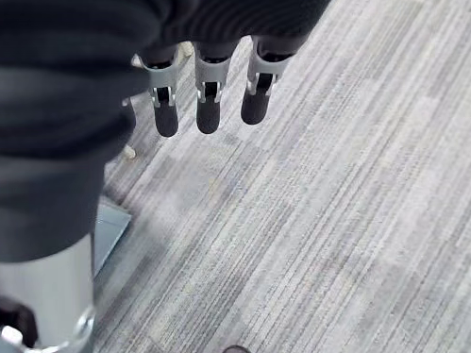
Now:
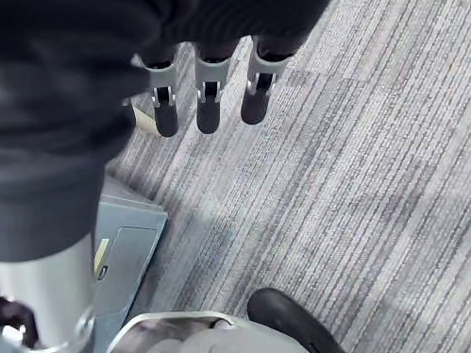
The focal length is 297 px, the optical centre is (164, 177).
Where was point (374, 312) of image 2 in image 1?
[252, 291]
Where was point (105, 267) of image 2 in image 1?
hidden
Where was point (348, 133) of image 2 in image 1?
[254, 180]
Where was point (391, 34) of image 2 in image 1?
[286, 124]
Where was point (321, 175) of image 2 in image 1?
[235, 203]
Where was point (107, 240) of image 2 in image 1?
hidden
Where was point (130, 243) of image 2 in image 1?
[103, 232]
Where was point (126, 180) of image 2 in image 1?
hidden
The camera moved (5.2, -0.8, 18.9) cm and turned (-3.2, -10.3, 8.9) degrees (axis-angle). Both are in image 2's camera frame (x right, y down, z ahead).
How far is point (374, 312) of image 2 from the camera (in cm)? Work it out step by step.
In image 1: (252, 291)
Lens distortion: small
Corrected for the turn = (252, 291) rotated by (3.2, 10.3, -8.9) degrees = (328, 260)
Disparity in y = 260 - 312 = -52 px
Pixels from centre = 260 - 177 = 83 px
Depth = (focal length · move down - pixels from centre · move ahead) / disparity = (297 · (-0.8) - 83 · 18.9) / (-52) = (-237.6 - 1568.7) / (-52) = -1806.3 / (-52) = 34.7 cm
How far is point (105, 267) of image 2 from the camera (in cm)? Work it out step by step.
In image 1: hidden, so can't triangulate
Estimated depth ≈ 40.6 cm
